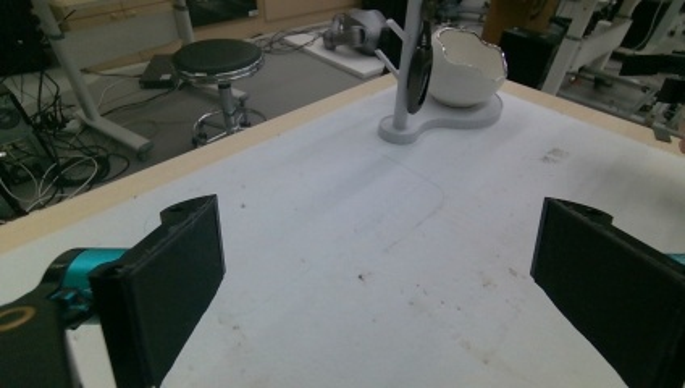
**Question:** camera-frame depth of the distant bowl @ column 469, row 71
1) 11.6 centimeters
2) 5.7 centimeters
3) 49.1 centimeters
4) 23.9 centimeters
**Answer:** 3)

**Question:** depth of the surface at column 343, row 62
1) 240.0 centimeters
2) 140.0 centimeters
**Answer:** 1)

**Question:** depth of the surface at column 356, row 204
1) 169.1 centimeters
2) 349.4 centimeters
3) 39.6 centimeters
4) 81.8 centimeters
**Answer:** 3)

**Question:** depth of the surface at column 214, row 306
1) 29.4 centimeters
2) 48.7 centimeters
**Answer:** 1)

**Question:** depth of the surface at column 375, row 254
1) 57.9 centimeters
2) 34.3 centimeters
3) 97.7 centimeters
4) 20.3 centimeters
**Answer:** 2)

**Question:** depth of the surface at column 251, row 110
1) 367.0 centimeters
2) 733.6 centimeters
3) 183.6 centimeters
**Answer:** 3)

